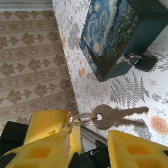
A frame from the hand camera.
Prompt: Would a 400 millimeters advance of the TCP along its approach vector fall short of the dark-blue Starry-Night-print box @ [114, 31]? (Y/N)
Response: N

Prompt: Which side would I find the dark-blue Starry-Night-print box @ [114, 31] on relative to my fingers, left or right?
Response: Right

